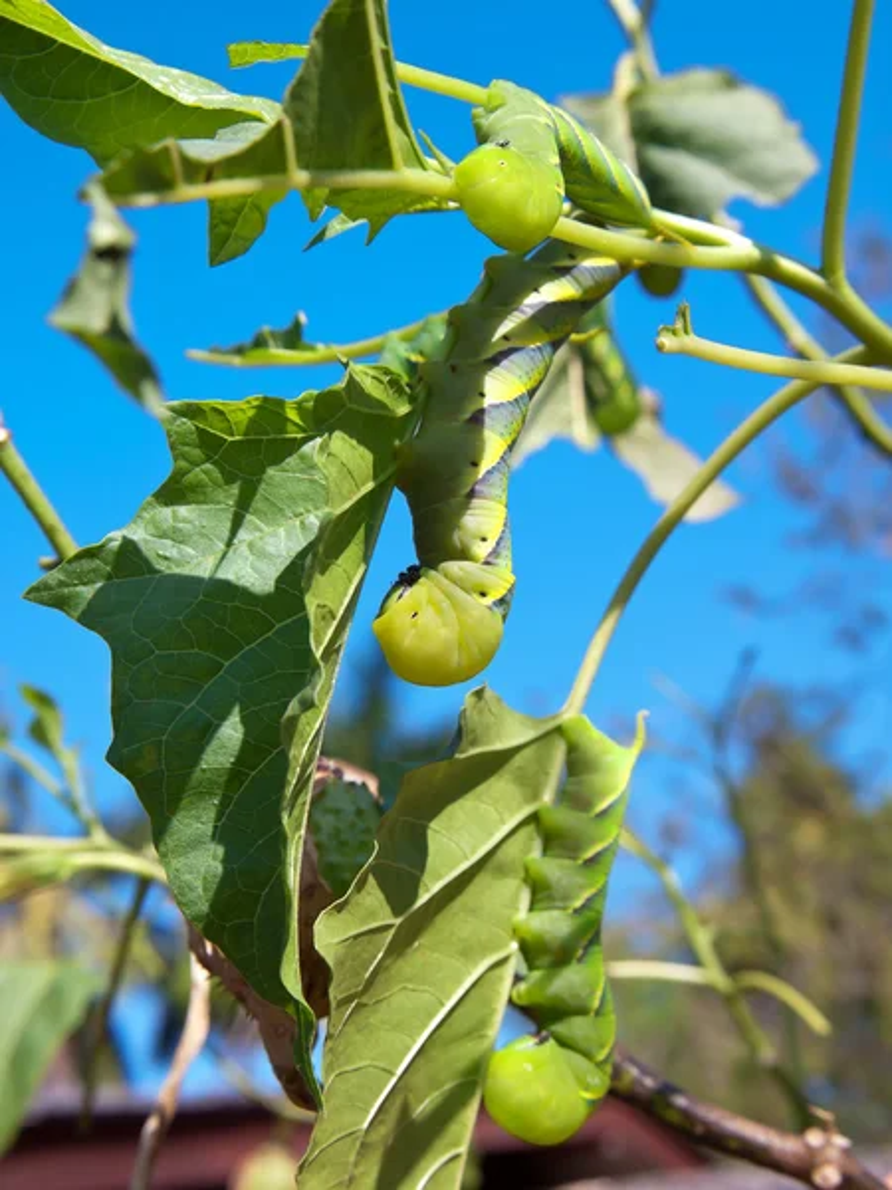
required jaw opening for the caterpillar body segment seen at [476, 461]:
0.7 inches
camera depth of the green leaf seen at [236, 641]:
13.3 inches
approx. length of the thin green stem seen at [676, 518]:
3.6 inches
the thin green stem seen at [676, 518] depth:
16.2 inches
